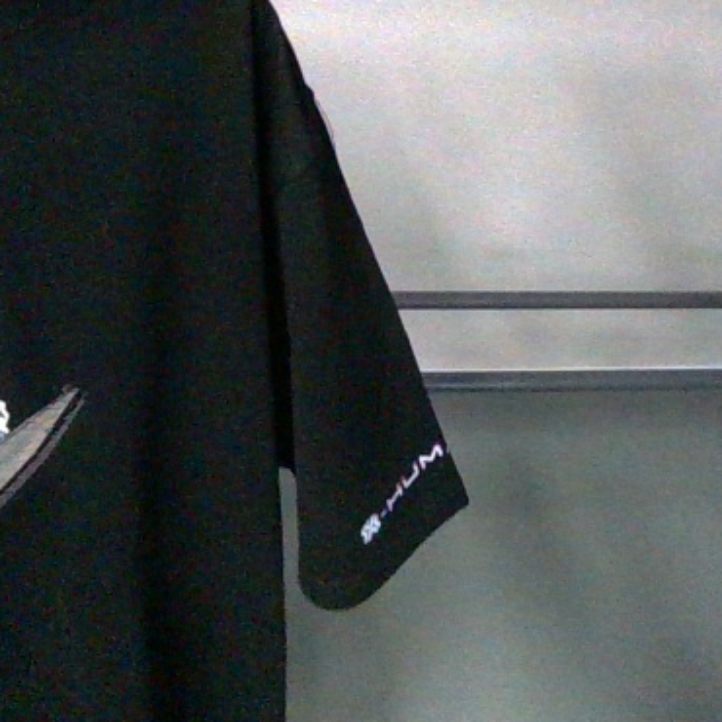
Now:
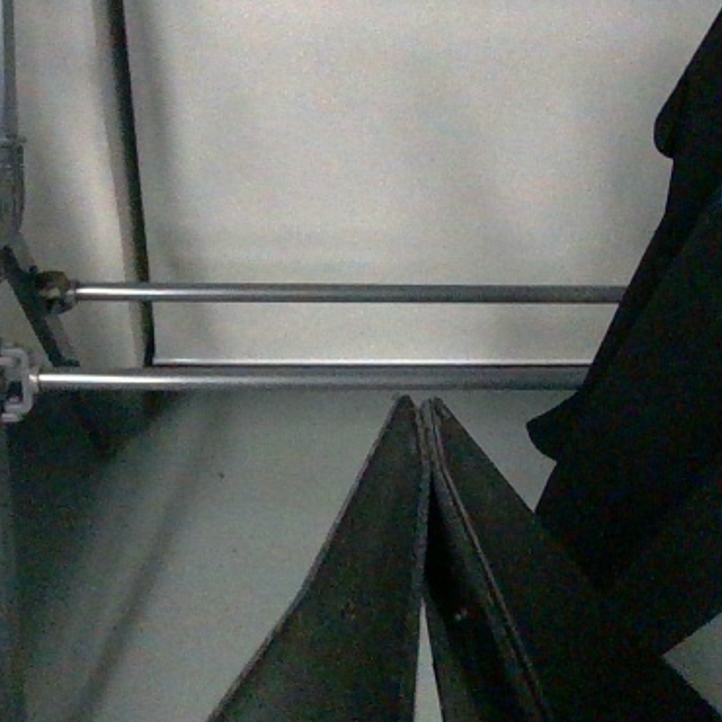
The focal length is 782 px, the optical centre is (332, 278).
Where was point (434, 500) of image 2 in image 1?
on the gripper
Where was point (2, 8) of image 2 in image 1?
hidden
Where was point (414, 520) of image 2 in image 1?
on the gripper
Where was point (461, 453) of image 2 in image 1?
on the gripper
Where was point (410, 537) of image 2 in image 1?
on the gripper
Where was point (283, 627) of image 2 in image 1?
on the gripper
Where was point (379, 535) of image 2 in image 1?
on the gripper
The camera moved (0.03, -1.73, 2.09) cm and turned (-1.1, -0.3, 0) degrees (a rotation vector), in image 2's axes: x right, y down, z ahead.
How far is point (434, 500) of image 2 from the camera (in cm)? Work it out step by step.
Match in image 1: it moves with the camera, so can't triangulate
Estimated depth ~ 8.1 cm
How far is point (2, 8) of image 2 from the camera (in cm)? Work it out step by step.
Match in image 1: hidden, so can't triangulate
Estimated depth ~ 92.9 cm
